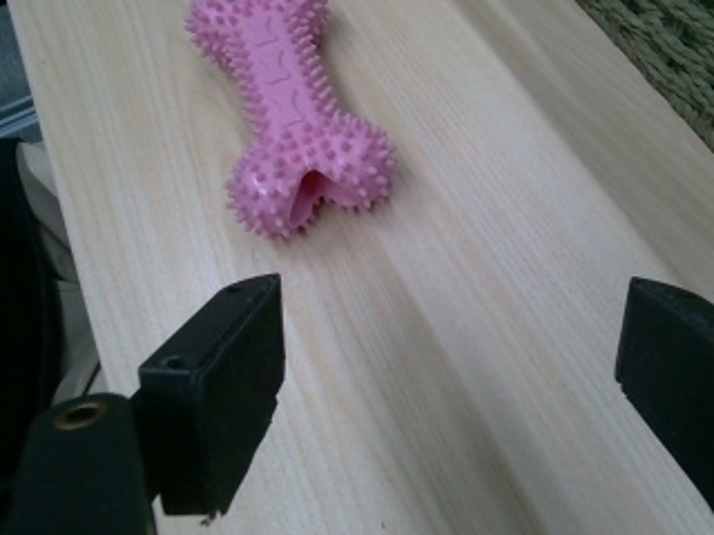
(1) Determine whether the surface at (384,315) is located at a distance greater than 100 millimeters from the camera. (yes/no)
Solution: Yes.
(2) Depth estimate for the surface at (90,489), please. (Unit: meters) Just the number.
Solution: 0.053
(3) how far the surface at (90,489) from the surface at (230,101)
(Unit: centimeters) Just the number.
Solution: 18.9
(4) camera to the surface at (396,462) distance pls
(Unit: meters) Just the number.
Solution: 0.146
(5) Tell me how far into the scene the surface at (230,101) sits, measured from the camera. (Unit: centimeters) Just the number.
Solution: 21.4
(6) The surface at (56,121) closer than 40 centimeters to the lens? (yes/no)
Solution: Yes.
